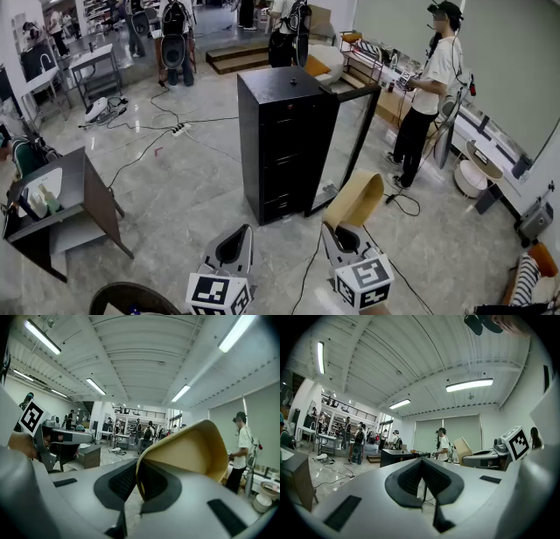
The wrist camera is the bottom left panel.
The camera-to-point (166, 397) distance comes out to 2.76 m.
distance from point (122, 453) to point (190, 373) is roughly 3.73 m
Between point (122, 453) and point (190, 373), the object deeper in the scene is point (122, 453).
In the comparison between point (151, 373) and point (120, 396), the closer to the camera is point (151, 373).
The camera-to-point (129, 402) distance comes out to 3.75 m.
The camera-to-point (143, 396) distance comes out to 3.29 m.
